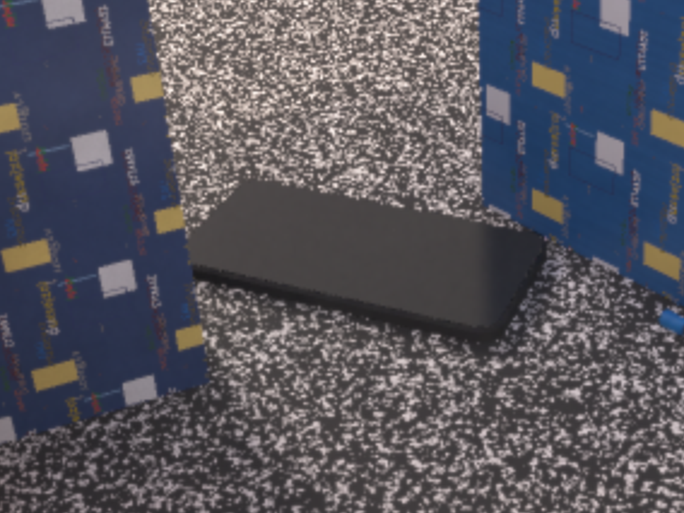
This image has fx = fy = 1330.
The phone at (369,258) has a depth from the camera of 0.585m.
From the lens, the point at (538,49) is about 0.551m away.
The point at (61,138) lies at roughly 0.458m from the camera.
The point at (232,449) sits 0.505m from the camera.
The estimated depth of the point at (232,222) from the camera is 0.617m.
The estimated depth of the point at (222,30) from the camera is 0.811m.
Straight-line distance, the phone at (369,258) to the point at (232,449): 0.119m.
